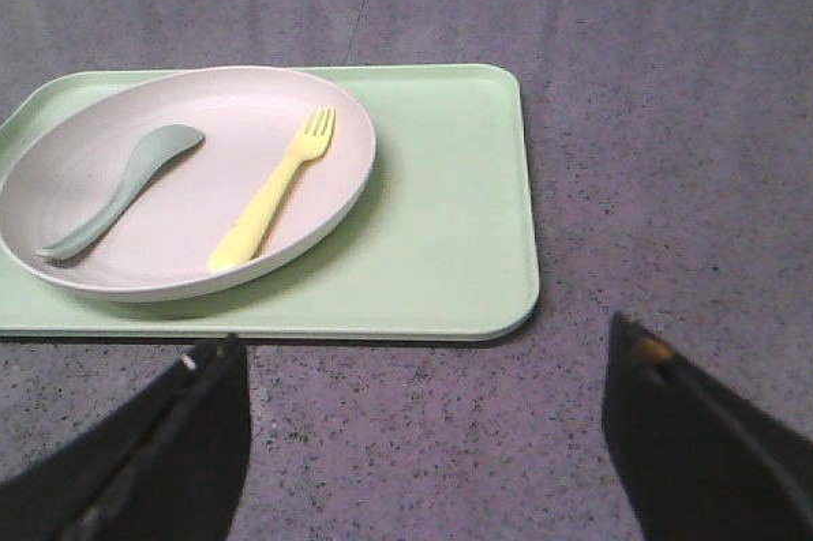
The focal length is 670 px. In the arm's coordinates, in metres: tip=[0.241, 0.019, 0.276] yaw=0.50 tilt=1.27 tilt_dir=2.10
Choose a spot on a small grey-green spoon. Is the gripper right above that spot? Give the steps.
Small grey-green spoon: pixel (163, 142)
Spot straight below the gripper: below the image
Gap right in the image ≈ -0.180 m
Gap up in the image ≈ 0.304 m
Image right, in the arm's axes = (cos(yaw), sin(yaw)) = (cos(0.50), sin(0.50)) = (0.878, 0.479)
Image up, in the arm's axes = (-sin(yaw), cos(yaw)) = (-0.479, 0.878)
Move = gap right × image right + gap up × image up = -0.180 × (0.878, 0.479) + 0.304 × (-0.479, 0.878) = (-0.304, 0.181) m
Goal = tip + move = (0.241, 0.019) + (-0.304, 0.181) = (-0.063, 0.200) m
Distance to move = √((-0.304)² + 0.181²) = 0.354 m
Lined up (within 0.02 m)? 0.354 ≥ 0.02, so no
